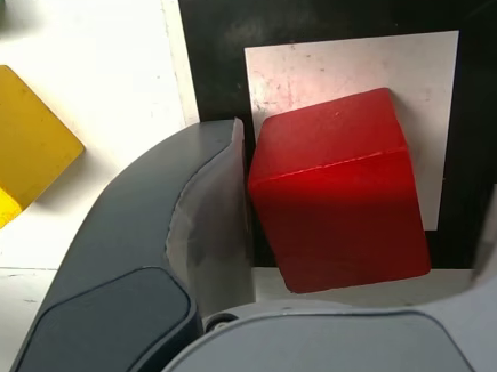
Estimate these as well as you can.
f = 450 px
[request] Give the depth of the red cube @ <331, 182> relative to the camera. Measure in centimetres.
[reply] approx. 11.1 cm
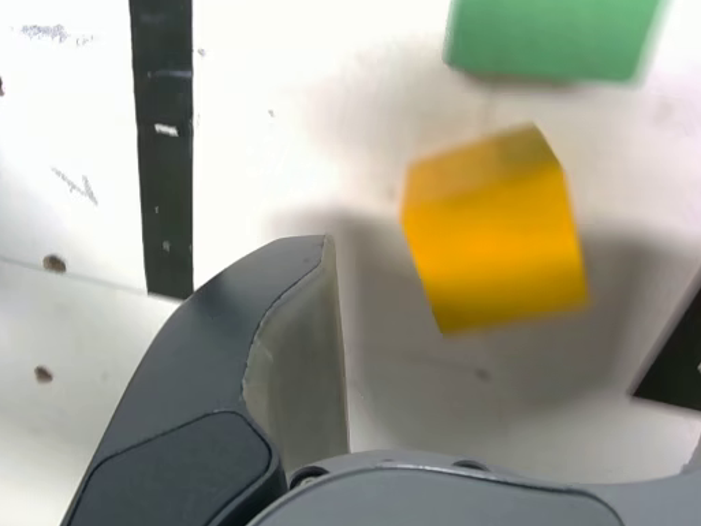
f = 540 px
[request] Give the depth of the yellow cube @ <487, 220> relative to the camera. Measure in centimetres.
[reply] approx. 13.1 cm
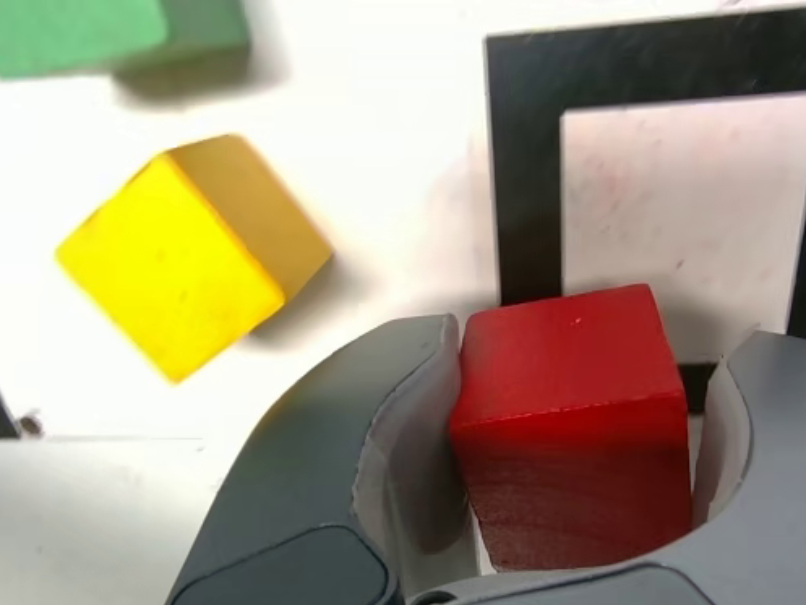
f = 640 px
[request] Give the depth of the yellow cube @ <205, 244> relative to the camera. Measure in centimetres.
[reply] approx. 13.8 cm
